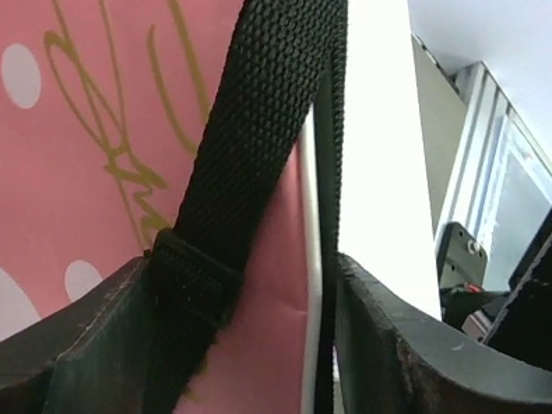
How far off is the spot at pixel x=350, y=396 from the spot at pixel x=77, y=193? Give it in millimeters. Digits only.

96

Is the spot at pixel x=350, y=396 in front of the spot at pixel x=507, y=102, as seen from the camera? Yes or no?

yes

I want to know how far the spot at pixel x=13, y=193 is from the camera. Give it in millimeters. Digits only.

173

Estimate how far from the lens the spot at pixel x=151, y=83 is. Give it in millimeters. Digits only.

136

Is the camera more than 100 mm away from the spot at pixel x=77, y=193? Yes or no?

yes

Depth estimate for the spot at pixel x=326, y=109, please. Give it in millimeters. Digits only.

112

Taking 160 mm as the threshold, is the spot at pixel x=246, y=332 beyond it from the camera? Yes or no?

no

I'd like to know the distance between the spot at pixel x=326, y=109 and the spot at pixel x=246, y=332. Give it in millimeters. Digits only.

52

